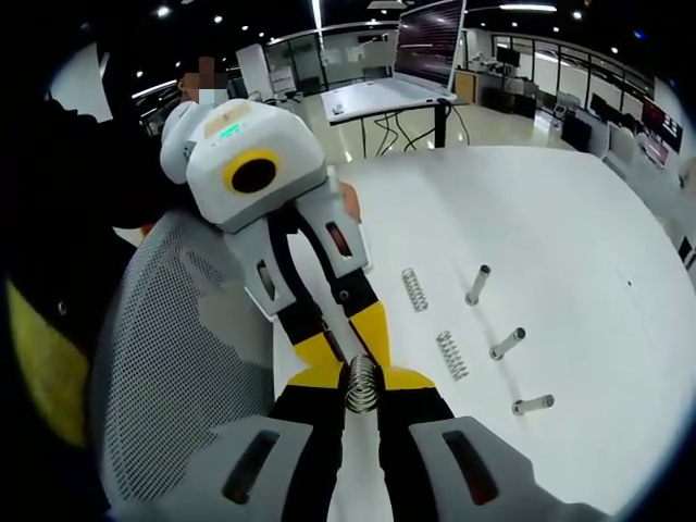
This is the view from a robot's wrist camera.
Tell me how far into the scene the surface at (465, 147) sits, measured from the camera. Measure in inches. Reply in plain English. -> In this image, the depth of the surface at (465, 147) is roughly 19.3in.
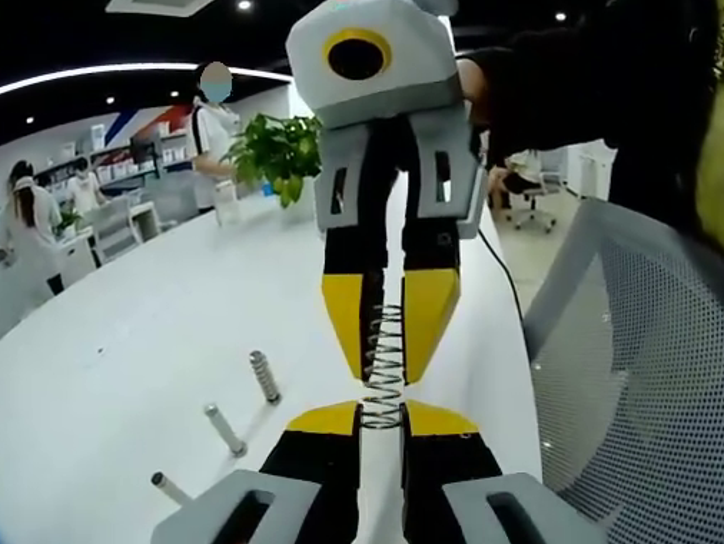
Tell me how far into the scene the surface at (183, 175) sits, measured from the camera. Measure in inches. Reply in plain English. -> In this image, the depth of the surface at (183, 175) is roughly 104.0in.
